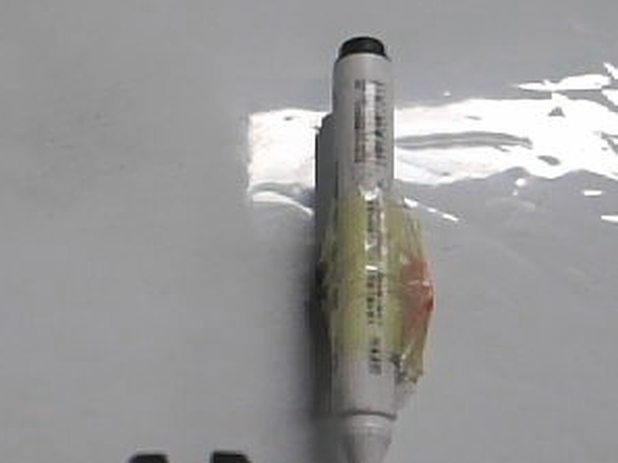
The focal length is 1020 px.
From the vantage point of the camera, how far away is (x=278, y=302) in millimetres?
301

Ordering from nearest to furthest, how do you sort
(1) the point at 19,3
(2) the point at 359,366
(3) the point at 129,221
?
(2) the point at 359,366 → (3) the point at 129,221 → (1) the point at 19,3

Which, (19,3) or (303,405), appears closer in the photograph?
(303,405)

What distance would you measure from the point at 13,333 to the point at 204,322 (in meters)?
0.056

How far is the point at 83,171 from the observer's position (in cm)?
31.2

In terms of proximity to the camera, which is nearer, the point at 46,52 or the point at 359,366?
the point at 359,366

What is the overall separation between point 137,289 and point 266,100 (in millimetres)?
76

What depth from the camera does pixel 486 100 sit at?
33.5 cm

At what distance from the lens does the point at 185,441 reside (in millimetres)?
282

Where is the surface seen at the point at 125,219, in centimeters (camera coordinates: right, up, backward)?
(-5.6, 0.4, -30.7)

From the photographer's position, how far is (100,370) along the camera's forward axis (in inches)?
11.31

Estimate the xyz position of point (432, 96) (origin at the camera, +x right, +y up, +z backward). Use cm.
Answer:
(3.9, 4.3, -33.4)

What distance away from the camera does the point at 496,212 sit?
322 mm

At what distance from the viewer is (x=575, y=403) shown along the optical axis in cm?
30.1

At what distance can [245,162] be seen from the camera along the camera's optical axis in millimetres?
318

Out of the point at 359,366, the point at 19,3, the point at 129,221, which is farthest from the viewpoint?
the point at 19,3

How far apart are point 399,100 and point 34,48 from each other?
4.70 inches

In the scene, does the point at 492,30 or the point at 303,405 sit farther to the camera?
the point at 492,30

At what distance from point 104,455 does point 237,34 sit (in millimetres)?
143

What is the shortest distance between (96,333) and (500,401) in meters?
0.117

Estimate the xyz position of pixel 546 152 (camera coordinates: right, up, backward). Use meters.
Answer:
(0.073, 0.025, -0.333)

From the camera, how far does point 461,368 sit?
300 millimetres

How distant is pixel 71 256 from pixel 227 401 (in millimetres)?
64
